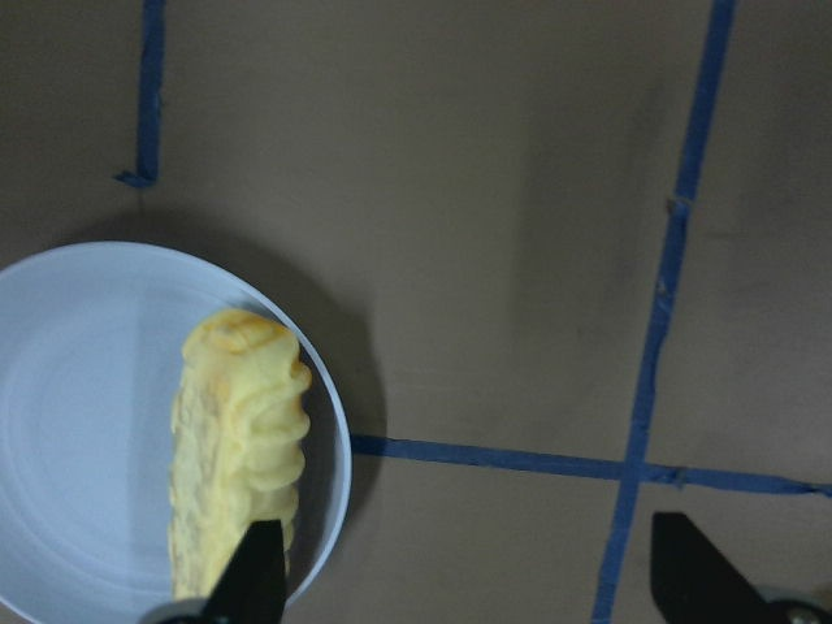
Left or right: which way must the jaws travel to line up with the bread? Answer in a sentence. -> In the photo, the bread is found to the left of the gripper.
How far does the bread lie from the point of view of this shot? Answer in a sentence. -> The estimated depth of the bread from the camera is 230 mm.
